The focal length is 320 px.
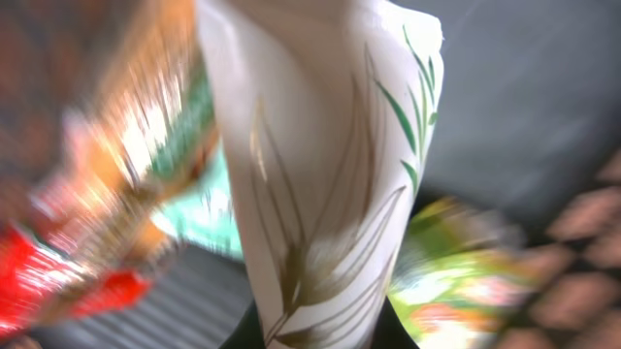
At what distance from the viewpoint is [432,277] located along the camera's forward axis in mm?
147

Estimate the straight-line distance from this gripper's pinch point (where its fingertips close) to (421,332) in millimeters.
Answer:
85

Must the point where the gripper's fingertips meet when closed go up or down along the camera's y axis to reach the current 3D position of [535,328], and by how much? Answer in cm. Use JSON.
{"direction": "down", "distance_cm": 3.5}

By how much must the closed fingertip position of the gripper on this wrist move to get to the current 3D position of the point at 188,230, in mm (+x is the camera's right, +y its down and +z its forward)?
(-65, -4, 73)

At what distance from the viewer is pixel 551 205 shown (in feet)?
0.535

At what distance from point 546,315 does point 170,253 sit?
19.4cm

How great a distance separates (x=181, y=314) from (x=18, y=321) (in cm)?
8.8

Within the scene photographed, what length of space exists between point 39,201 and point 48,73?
0.060m

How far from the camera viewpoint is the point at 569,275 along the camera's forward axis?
14.0 cm

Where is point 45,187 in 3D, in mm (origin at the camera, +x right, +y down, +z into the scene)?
(-125, 6, 146)

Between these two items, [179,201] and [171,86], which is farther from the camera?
[179,201]

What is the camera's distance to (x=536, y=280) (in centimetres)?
14.7

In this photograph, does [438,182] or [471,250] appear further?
[438,182]

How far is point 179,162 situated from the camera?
150mm

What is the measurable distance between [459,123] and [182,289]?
0.203 m

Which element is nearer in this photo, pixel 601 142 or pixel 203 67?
pixel 203 67

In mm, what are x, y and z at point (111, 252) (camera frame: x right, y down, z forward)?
(-102, 39, 158)

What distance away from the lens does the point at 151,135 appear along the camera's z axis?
141mm

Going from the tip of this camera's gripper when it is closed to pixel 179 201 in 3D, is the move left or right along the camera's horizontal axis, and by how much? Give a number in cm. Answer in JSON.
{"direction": "left", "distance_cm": 6.7}

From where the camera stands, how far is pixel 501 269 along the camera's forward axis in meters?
0.148

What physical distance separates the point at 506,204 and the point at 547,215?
0.063 feet

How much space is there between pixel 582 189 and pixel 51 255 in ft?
0.851

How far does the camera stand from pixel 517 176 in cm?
17.0

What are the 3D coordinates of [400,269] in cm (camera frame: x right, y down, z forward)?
(4.2, 4.5, 15.0)

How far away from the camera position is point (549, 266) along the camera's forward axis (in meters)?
0.149
